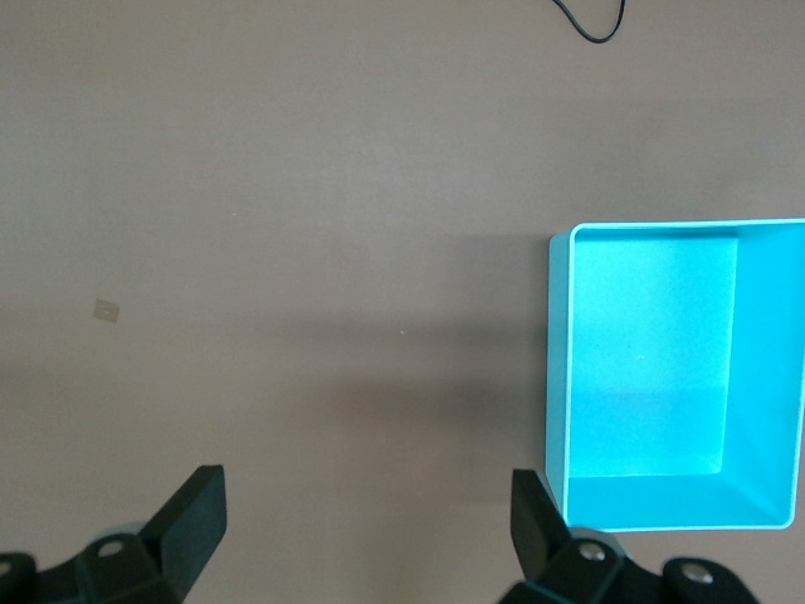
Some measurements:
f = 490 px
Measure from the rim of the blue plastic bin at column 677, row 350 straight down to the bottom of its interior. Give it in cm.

10

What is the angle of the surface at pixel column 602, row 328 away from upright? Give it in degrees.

90

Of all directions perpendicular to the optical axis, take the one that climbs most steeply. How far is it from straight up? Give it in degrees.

83

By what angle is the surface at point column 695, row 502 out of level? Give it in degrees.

89

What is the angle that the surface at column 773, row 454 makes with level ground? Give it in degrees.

85

